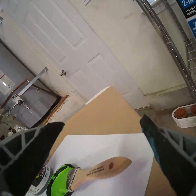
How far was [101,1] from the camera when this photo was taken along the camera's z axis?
761mm

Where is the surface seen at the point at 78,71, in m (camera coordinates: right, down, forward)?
(-0.222, -0.305, 1.446)

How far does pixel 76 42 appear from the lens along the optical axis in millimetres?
1158

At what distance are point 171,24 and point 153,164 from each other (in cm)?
84.0

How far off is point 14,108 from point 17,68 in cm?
54.7

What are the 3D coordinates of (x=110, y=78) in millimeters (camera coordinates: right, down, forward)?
(129, -205, 1299)

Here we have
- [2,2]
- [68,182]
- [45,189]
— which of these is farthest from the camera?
[2,2]

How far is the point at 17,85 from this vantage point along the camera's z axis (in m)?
1.515

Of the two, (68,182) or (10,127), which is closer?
(68,182)

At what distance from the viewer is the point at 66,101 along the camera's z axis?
177.9 centimetres

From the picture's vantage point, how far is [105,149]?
8.80 inches

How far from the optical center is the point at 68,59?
54.50 inches

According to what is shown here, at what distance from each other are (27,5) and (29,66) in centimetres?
87.5

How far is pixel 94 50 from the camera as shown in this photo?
1.130m

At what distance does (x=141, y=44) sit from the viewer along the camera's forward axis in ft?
2.852

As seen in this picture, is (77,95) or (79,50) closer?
(79,50)

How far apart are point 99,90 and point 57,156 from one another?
123.8 cm

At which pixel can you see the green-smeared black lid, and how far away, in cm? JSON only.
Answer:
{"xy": [57, 186], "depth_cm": 22.1}
